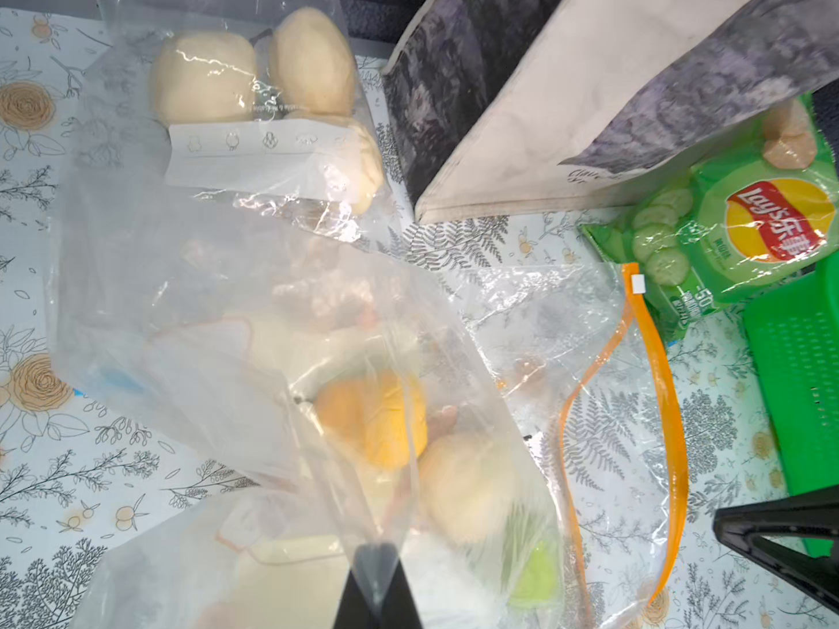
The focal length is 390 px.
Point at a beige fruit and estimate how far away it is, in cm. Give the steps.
Position in the image: (204, 68)
Opposite edges: (152, 80), (255, 74)
Size in pixels = √((255 - 152)² + (80 - 74)²) = 103 px
True size ≈ 7.4 cm
Depth = focal length × true size / size in pixels = 390 × 7.4 / 103 = 28.0 cm
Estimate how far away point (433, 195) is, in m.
0.36
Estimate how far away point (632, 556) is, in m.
0.38
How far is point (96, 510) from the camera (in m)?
0.27
